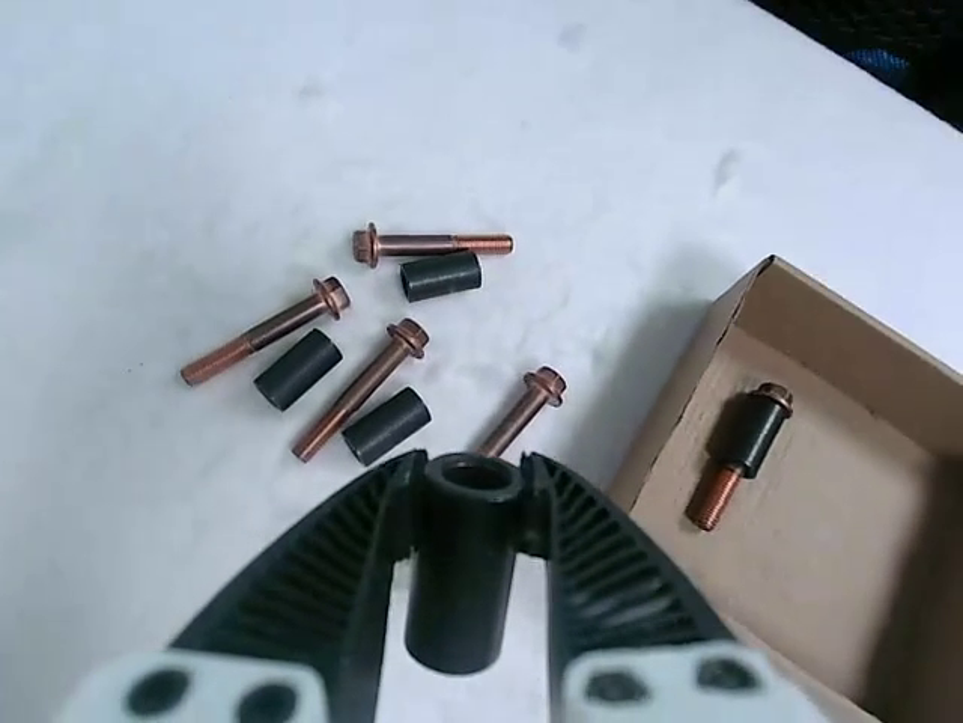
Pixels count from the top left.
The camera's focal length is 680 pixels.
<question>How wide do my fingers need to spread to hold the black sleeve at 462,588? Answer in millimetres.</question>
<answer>Approximately 18 mm.</answer>
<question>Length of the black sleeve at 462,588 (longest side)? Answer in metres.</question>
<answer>0.041 m, roughly.</answer>
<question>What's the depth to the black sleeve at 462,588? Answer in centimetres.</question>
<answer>The depth is 12.2 cm.</answer>
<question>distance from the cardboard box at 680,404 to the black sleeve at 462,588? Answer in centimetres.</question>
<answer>approx 17.2 cm</answer>
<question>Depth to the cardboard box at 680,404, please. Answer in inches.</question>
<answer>Somewhere near 10.7 in.</answer>
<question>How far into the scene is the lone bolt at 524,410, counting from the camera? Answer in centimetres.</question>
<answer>I'd say 29.4 cm.</answer>
